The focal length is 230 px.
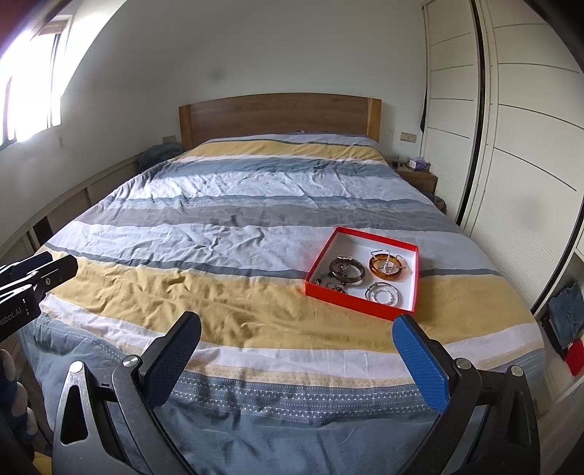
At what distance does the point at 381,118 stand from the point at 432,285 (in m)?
1.898

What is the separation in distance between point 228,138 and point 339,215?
139.1cm

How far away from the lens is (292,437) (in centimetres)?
20.5

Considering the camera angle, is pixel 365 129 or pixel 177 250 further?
pixel 365 129

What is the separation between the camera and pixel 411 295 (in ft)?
1.309

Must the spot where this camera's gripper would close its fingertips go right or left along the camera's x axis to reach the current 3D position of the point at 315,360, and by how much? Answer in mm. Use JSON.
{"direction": "right", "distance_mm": 25}

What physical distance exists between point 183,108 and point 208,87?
0.309m

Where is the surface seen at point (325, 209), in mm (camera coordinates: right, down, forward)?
(93, -127, 723)

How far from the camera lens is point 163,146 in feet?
5.846

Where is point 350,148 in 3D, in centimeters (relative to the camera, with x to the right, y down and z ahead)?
(38.7, -73.0, 149.9)

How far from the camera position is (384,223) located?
639 millimetres

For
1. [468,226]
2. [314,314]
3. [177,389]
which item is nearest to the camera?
[177,389]

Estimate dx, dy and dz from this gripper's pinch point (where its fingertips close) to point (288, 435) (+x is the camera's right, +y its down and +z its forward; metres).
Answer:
(-0.012, 0.194, 0.078)

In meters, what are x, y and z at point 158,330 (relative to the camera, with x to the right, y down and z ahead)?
(-0.244, 0.144, 0.323)

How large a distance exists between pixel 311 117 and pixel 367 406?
199.9cm

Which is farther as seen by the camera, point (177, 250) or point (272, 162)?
point (272, 162)

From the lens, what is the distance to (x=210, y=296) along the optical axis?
1.337 feet

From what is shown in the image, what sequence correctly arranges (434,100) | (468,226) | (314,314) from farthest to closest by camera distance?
(434,100), (468,226), (314,314)

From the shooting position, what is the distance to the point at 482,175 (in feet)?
3.472

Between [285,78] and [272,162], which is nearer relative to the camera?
[272,162]

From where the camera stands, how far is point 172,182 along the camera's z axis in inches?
40.49

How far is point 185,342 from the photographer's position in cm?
8.8

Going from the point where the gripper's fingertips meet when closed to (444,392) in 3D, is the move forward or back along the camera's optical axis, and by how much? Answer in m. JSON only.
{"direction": "back", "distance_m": 0.076}

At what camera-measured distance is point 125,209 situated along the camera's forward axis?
0.755m

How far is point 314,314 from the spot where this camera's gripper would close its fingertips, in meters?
0.261

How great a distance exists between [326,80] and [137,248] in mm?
1942

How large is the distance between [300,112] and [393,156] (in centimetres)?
97.7
